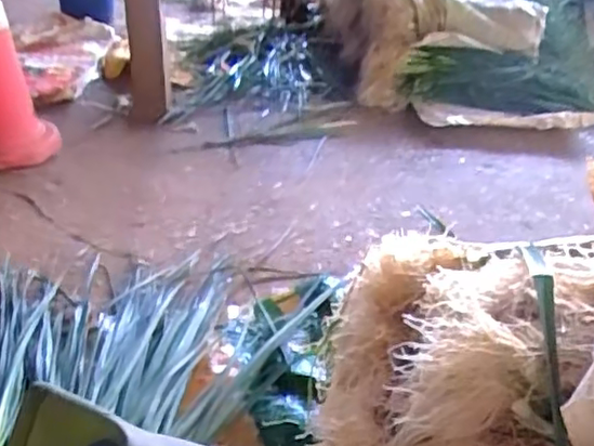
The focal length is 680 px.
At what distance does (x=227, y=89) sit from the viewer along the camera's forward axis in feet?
8.267

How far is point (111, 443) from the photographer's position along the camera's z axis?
38.6cm

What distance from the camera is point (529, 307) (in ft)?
1.936

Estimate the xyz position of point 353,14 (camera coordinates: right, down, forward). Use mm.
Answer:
(212, -783, 2558)

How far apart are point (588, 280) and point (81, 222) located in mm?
1229

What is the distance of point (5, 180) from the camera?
5.863 ft

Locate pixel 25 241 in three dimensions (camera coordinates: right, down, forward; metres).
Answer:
(-0.571, 0.040, 1.466)

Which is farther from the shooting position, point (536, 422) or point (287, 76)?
point (287, 76)

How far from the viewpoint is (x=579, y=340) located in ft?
1.757

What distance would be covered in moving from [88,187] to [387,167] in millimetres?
818

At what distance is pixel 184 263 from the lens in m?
1.430

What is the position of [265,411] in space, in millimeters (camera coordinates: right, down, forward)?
(-47, 285, 1035)

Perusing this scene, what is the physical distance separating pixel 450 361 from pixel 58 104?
191.4 centimetres

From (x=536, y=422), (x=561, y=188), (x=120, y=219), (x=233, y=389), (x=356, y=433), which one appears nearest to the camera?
(x=536, y=422)

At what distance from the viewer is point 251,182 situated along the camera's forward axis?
6.058 ft

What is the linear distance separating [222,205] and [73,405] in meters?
1.296

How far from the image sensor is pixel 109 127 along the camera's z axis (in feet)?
6.544

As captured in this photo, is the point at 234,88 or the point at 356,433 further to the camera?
the point at 234,88

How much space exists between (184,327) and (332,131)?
1.114 meters

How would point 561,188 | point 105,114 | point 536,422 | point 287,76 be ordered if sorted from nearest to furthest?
point 536,422 < point 561,188 < point 105,114 < point 287,76

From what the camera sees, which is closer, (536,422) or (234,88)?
(536,422)

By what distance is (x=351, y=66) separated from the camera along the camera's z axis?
2811mm

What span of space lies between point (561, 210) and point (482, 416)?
1227 mm
